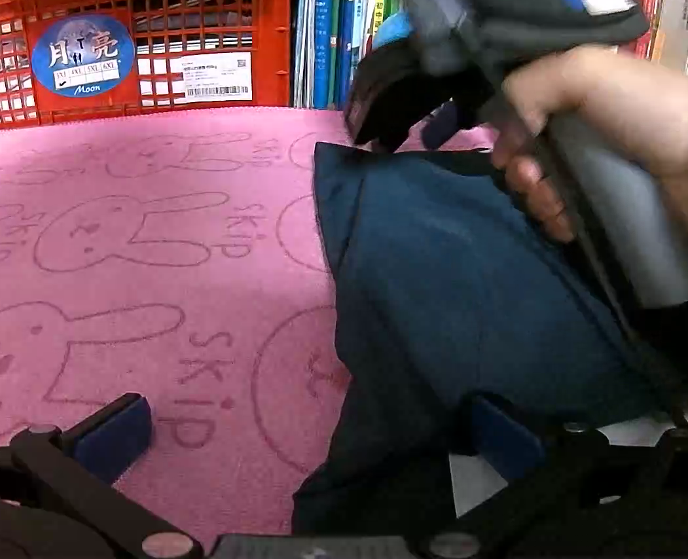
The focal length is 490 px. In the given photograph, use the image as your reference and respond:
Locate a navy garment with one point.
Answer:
[446,279]

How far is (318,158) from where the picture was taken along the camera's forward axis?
281 millimetres

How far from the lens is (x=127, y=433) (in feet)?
0.376

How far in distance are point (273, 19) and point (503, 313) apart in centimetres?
29.8

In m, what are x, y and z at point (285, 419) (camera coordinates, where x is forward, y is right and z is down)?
(0.150, -0.018, 0.044)

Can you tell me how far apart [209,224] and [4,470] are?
0.581ft

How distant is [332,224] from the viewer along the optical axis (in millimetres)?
222

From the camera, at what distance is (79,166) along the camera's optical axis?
28.9 centimetres

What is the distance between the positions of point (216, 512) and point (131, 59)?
362 millimetres

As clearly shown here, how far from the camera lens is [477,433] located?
5.01 inches

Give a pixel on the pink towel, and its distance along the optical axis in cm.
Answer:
[52,252], 21.2 cm

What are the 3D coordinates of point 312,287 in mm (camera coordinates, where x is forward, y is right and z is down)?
(204, -13, 3)

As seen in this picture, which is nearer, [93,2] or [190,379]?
[190,379]

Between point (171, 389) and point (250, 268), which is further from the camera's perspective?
point (250, 268)

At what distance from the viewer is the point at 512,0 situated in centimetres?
12.4

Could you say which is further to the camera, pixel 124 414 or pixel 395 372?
pixel 395 372

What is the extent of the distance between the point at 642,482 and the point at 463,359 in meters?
0.085

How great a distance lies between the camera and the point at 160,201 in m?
0.255

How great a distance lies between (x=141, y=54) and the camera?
0.346 m
